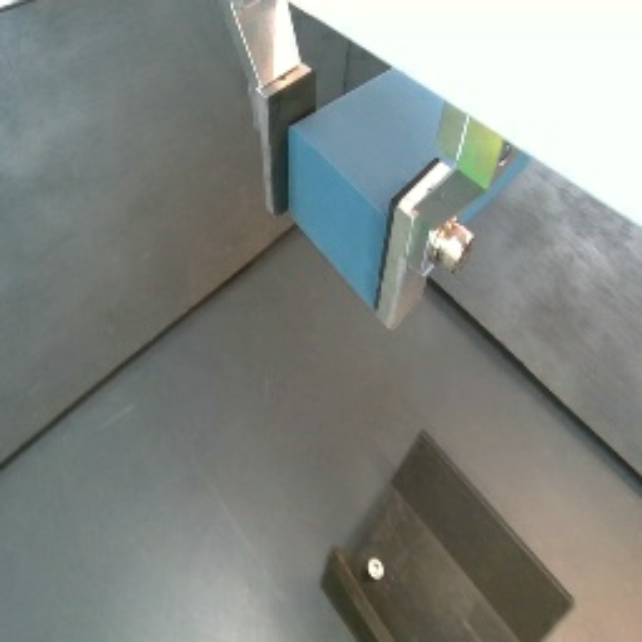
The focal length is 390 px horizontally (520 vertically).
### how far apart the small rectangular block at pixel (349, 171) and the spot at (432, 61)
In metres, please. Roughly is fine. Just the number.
0.05

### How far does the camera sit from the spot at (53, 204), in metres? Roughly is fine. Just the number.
0.30

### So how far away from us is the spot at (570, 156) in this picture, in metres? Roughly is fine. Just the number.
0.06

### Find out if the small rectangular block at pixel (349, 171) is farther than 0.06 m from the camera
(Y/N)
Y

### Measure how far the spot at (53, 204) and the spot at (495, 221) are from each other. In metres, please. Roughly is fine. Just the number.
0.37

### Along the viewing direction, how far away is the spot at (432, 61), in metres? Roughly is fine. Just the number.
0.08

